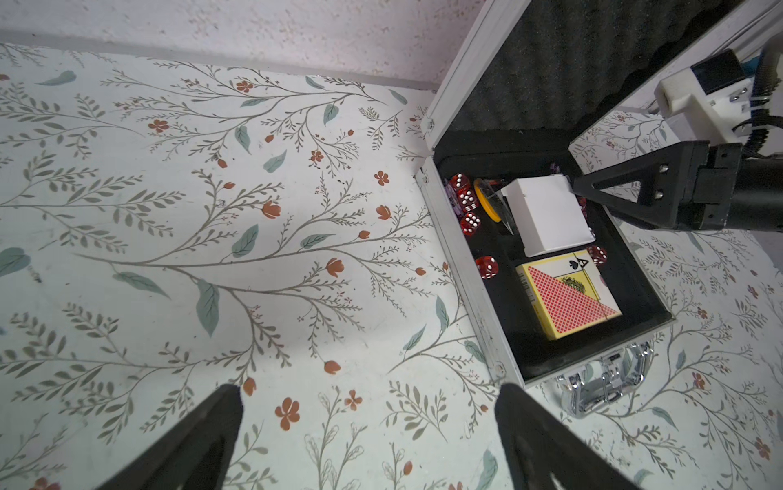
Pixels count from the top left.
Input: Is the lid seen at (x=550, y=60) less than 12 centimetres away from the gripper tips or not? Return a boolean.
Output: false
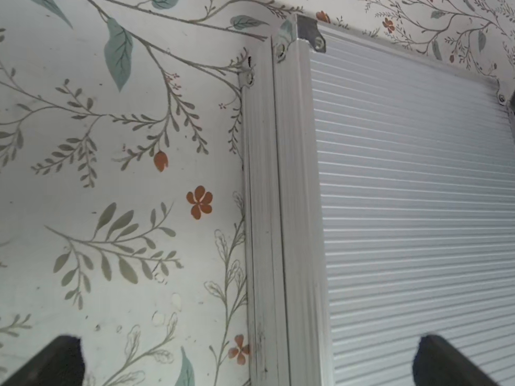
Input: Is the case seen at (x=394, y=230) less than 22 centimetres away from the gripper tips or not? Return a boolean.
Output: true
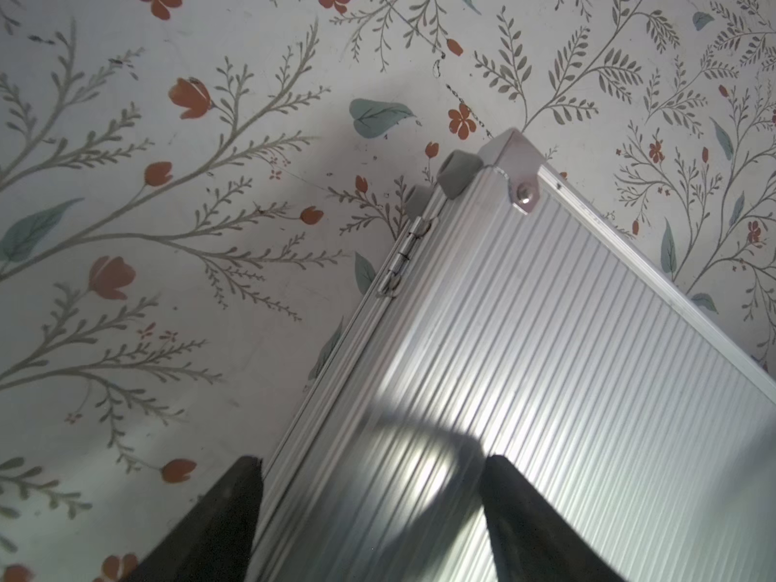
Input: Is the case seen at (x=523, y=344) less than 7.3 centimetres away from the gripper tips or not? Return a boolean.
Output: true
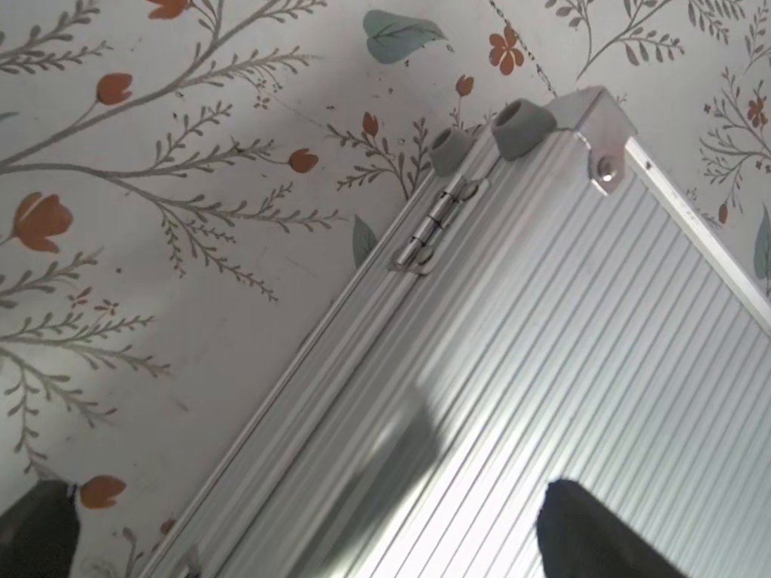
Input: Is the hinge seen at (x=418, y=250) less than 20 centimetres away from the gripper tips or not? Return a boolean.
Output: true
